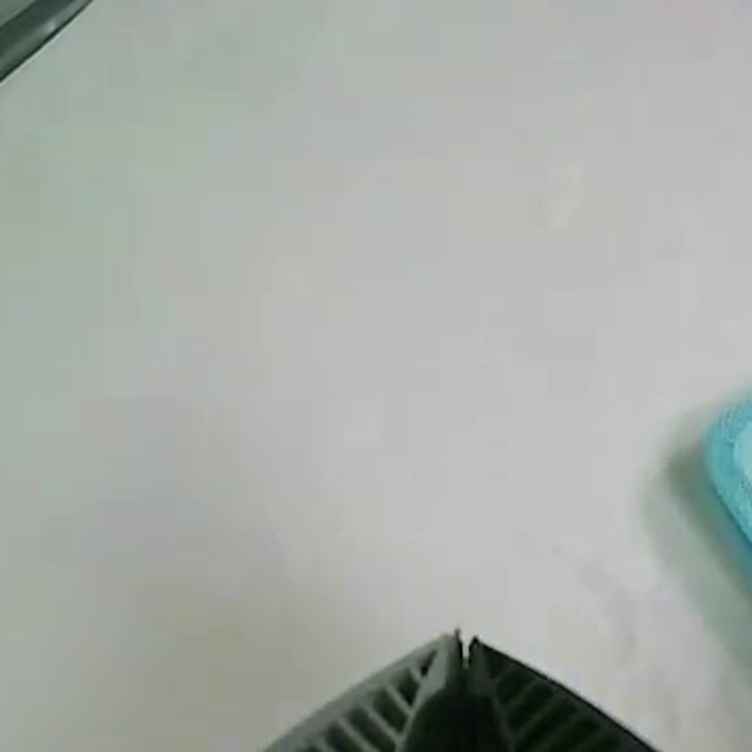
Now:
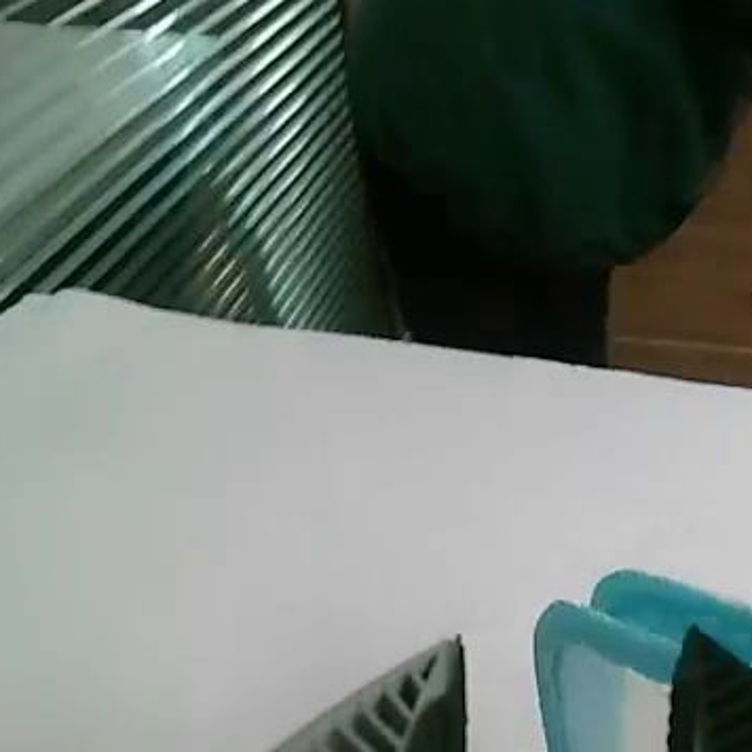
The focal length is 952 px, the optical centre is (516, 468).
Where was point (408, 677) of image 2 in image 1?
on the gripper
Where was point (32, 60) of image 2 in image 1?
out of view
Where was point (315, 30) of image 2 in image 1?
out of view
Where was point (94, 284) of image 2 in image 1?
out of view
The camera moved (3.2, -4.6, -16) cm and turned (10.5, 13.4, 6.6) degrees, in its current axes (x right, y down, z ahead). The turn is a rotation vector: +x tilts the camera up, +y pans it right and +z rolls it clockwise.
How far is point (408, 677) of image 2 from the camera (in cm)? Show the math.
Match in image 1: it moves with the camera, so can't triangulate
Depth ≈ 12.3 cm
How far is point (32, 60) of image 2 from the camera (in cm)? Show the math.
Match in image 1: out of view, so can't triangulate
Depth ≈ 74.2 cm
